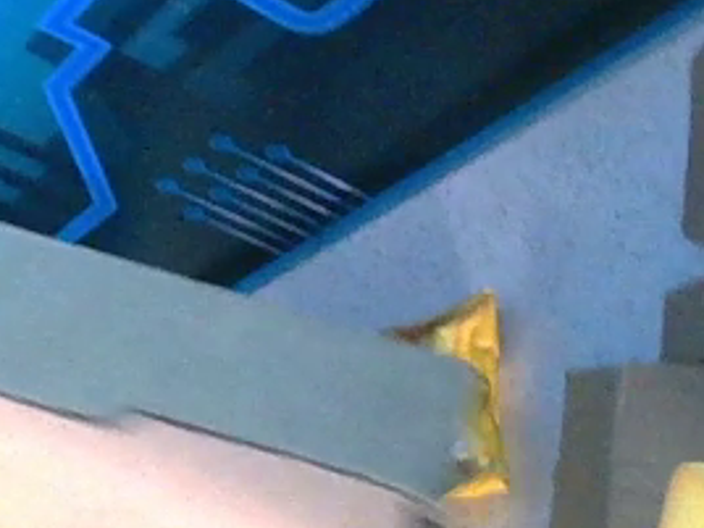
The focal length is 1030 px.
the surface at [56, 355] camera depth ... 6.5 in
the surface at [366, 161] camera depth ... 31.0 in
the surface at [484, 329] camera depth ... 25.4 in
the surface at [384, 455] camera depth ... 6.4 in
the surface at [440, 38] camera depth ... 26.4 in
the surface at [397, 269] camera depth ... 30.0 in
